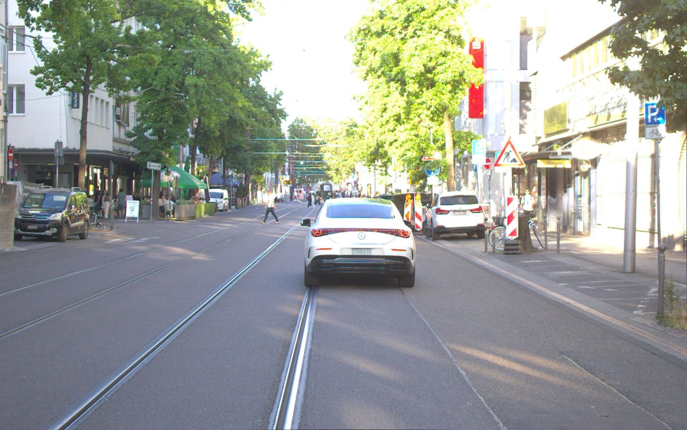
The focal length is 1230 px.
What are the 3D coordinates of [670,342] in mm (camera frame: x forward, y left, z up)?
(13440, -3611, -1429)

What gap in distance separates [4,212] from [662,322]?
76.1 feet

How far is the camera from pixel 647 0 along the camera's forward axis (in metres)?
15.1

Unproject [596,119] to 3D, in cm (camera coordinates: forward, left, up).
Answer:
(4115, -855, 305)

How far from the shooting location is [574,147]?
155 feet

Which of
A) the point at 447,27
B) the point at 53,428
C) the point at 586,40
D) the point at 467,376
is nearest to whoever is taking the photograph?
the point at 53,428

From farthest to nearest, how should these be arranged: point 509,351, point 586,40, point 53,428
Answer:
point 586,40, point 509,351, point 53,428

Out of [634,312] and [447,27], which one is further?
[447,27]

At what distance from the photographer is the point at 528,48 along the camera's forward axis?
6534cm

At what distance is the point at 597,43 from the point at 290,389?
34.9 meters

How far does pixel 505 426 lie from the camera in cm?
823

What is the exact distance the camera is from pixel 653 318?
1584 centimetres

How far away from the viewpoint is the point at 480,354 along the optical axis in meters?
11.6

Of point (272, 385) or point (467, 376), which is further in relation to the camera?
point (467, 376)

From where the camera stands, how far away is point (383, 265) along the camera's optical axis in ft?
62.4

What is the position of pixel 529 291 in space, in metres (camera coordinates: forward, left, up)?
(20.24, -3.11, -1.32)

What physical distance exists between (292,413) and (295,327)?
532 cm

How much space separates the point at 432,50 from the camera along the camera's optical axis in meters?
49.2

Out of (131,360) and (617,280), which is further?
(617,280)

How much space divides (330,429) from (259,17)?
212 ft

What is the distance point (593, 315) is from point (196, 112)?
55.7 m

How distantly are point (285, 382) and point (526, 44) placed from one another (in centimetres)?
5720

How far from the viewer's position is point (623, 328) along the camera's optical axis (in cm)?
1480
